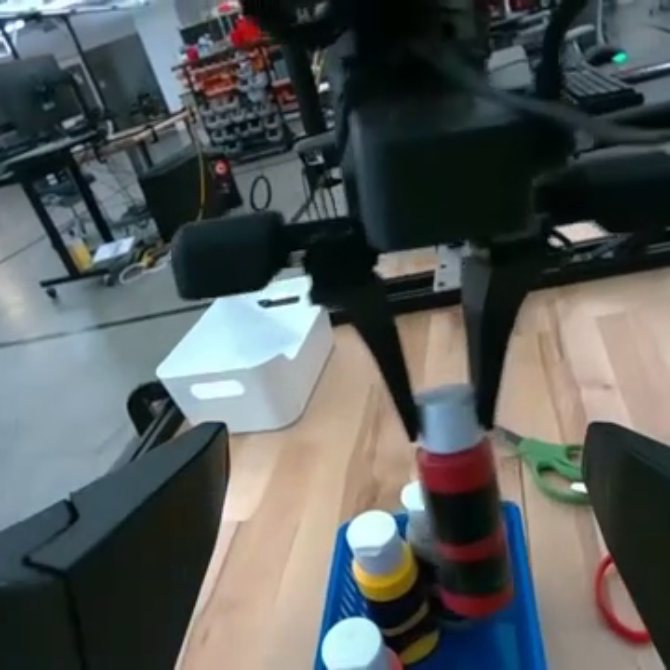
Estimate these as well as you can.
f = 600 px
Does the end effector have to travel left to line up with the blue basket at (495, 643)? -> nope
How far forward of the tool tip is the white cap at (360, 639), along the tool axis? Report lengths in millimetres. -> Something like 104 mm.
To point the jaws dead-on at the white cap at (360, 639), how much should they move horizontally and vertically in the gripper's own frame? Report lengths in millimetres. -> Aligning the claw with the white cap at (360, 639) in gripper coordinates takes 8 mm to the left and 155 mm down.
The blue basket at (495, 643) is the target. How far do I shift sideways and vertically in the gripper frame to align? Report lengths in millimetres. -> The gripper should go 71 mm to the right and 228 mm down.
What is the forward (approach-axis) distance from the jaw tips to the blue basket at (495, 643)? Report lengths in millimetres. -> 170 mm or so.
